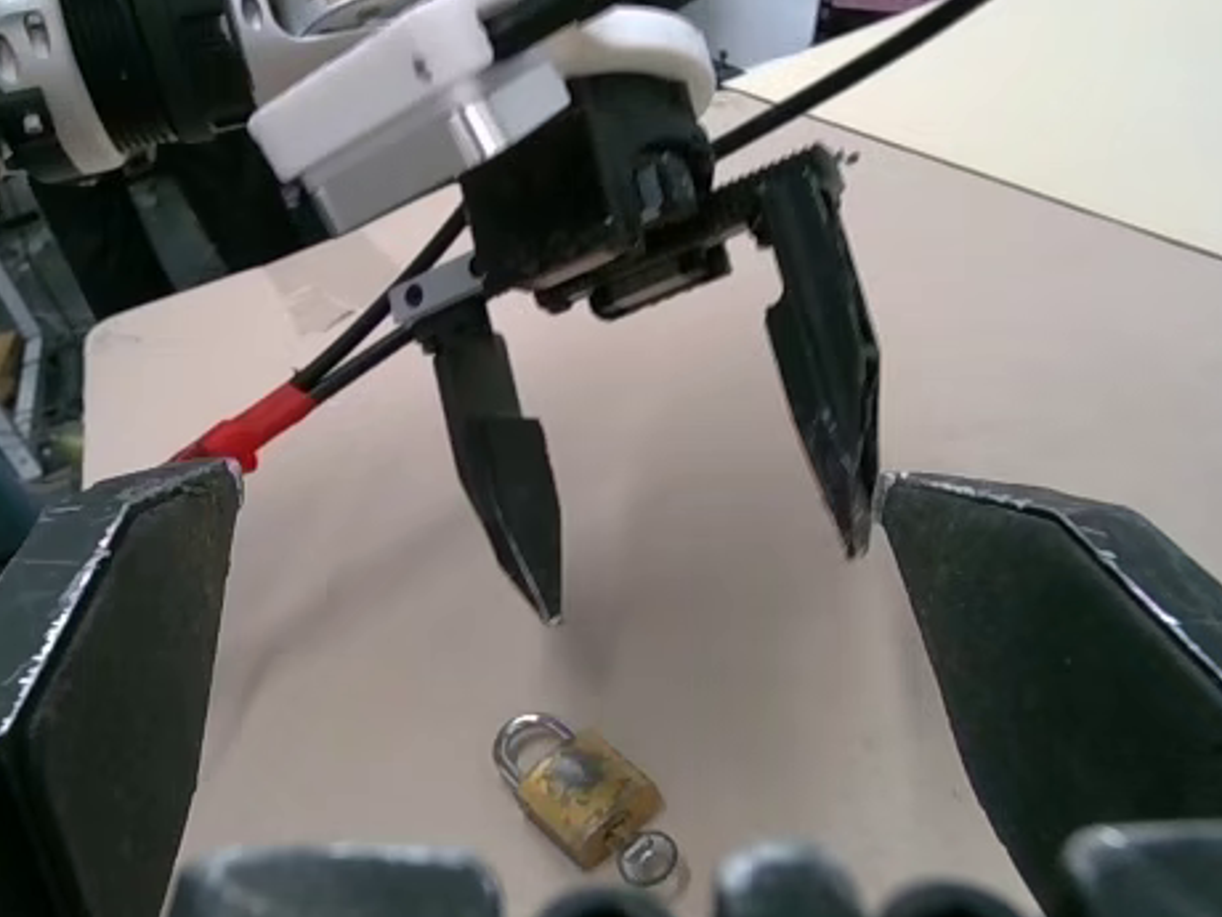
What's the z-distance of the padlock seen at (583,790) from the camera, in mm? The depth is 216 mm.
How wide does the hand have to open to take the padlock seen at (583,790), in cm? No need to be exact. 2 cm wide.
